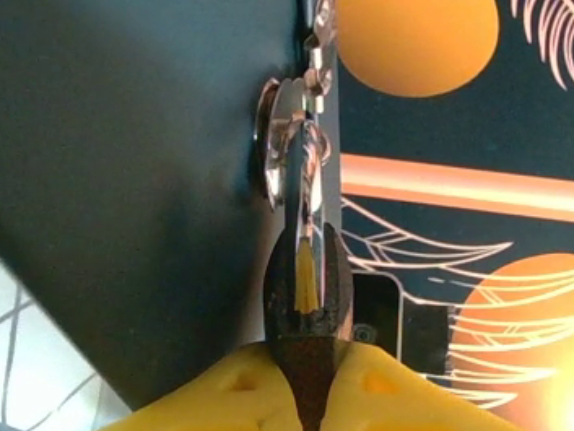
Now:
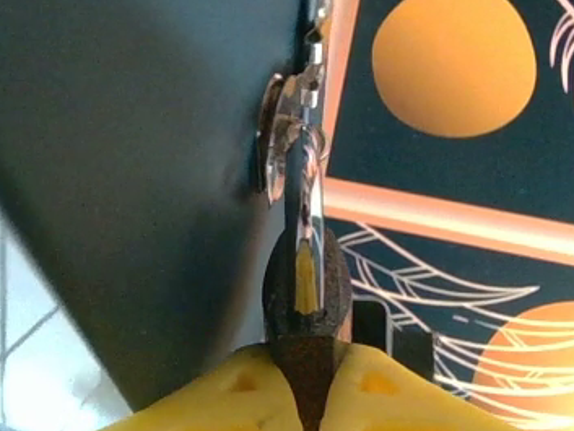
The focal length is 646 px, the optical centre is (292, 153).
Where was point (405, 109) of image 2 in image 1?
[368, 72]
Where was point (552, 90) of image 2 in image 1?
[515, 41]
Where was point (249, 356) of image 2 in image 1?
on the gripper
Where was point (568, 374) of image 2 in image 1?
[545, 327]
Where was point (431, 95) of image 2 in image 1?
[393, 55]
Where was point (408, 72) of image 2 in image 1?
[369, 33]
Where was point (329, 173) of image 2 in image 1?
hidden
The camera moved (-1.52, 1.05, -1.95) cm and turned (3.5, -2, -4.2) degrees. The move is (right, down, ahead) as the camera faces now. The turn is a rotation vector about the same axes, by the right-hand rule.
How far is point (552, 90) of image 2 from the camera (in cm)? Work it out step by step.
Match in image 1: (515, 41)
Lens distortion: small
Without the rotation = (515, 41) rotated by (-3.5, 2, 4.2) degrees = (545, 98)
Disparity in y = 98 - 90 = 8 px, too small to triangulate
Depth ~ 69.1 cm
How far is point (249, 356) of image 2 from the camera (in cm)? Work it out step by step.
Match in image 1: it moves with the camera, so can't triangulate
Depth ~ 8.8 cm
